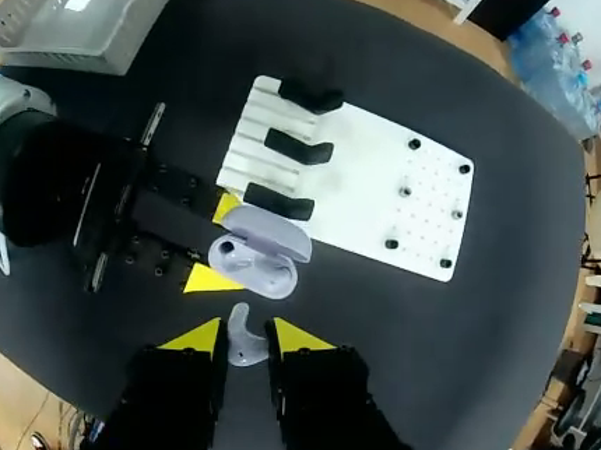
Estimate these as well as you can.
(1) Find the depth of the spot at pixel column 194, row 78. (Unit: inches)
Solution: 11.8in.
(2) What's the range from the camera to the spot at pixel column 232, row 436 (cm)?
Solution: 29.1cm.
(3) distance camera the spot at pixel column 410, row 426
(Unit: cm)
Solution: 32.3cm.
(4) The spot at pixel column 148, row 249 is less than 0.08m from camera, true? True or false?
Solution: False.
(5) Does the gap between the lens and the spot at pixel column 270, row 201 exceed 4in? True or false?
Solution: True.
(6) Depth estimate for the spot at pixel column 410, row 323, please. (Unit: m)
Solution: 0.325m.
